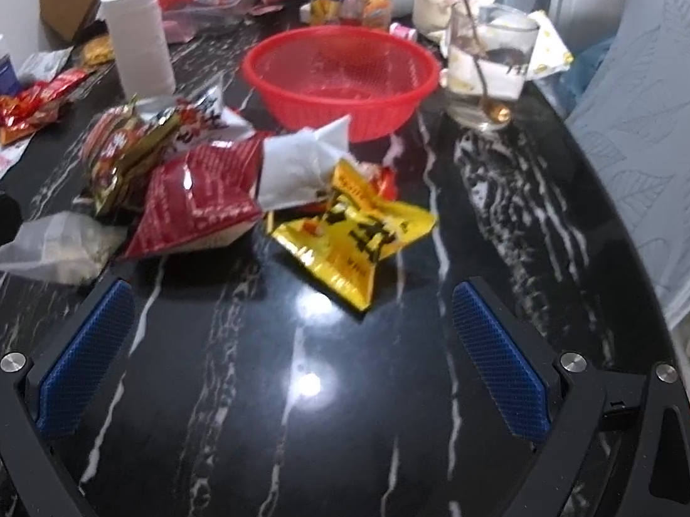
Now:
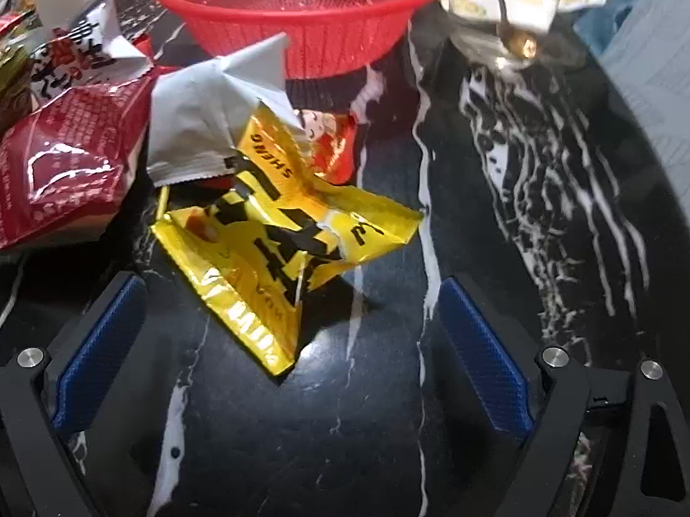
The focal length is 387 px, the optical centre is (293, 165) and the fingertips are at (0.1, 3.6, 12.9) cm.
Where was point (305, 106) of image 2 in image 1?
[361, 160]
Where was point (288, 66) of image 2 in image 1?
[348, 135]
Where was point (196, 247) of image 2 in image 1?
[307, 242]
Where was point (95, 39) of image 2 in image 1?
[215, 110]
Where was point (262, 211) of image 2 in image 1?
[354, 215]
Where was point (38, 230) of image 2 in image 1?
[199, 235]
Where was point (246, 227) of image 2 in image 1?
[344, 224]
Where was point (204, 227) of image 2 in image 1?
[316, 228]
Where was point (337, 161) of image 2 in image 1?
[382, 193]
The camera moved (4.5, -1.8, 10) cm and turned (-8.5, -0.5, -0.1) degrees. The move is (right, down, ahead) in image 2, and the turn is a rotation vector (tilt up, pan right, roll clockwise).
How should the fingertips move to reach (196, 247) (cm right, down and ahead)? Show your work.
In image 1: (307, 242)
Lens distortion: small
With the camera's turn undone = (307, 242) rotated by (8.5, 0.5, 0.1) degrees = (310, 184)
Parallax in x = 310 - 196 = 114 px
Pixels from centre = 310 - 293 = 17 px
Depth = (focal length * move right - pixels from centre * move ahead) / parallax = (387 * 4.5 - 17 * 10) / 114 = (1741.5 - 170) / 114 = 1571.5 / 114 = 13.8 cm
Right of the camera ≈ -3.6 cm
Down from the camera ≈ 3.0 cm
From the fingertips = (right, down, depth) - fingertips = (-3.6, 3.0, 13.8) - (0.1, 3.6, 12.9) = (-3.7, -0.6, 0.9) cm
Between the fingers? maybe
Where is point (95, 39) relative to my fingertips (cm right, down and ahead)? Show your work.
In image 1: (215, 110)
Lens distortion: too large to triangulate
Estimated depth ≈ 16.9 cm
Right of the camera ≈ -9.9 cm
Down from the camera ≈ -6.4 cm
From the fingertips = (right, down, depth) - fingertips = (-9.9, -6.4, 16.9) - (0.1, 3.6, 12.9) = (-10.0, -10.0, 4.0) cm
Between the fingers? no
